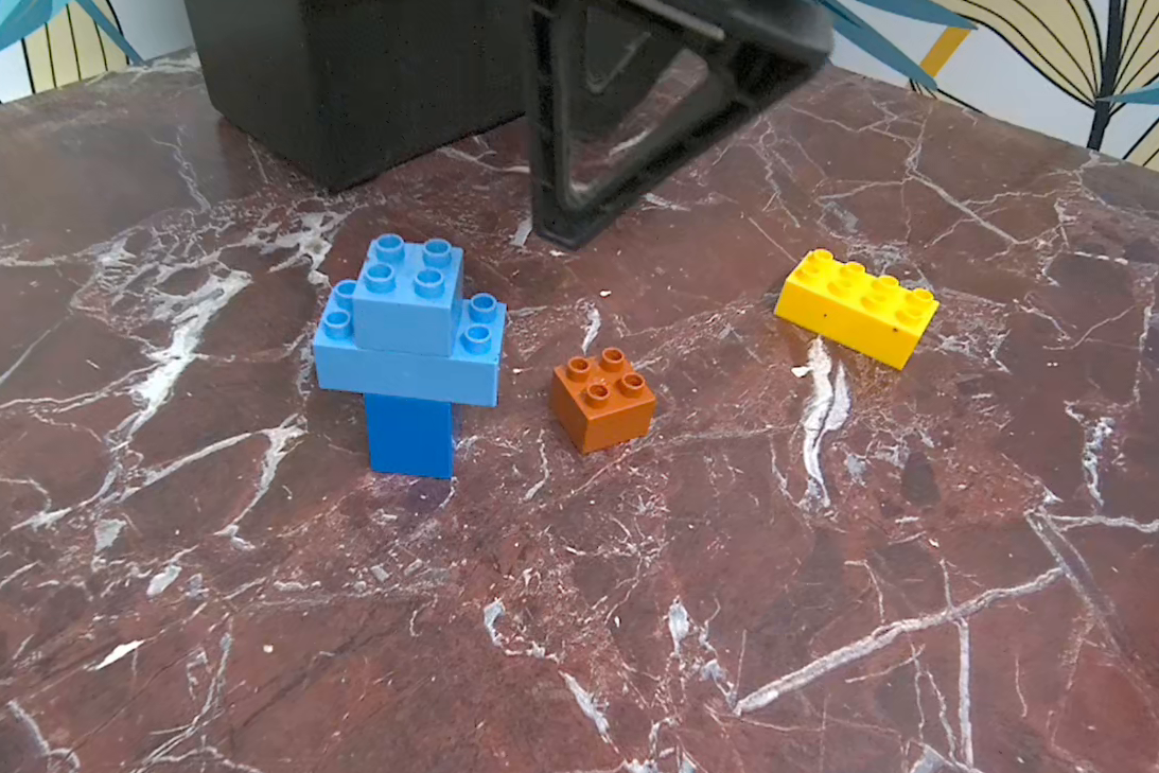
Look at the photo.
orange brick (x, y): (x=603, y=398)
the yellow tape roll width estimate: yellow tape roll not visible
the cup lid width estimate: not in view
